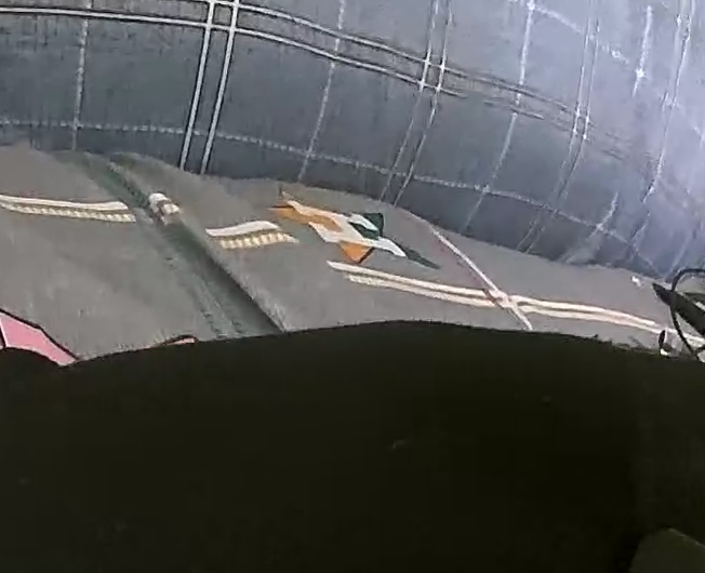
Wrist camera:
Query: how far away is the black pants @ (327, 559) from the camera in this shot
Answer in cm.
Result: 10.9 centimeters
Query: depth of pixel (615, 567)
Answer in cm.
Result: 13.6 centimeters
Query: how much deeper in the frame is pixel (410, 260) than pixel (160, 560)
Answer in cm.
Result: 29.8 centimeters
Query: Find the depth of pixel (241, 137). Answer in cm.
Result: 42.0 centimeters
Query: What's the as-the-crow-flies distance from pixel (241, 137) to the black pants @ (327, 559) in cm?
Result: 34.9 centimeters
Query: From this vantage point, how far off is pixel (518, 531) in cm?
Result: 12.9 centimeters
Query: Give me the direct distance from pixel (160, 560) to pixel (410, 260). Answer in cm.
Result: 31.1 centimeters
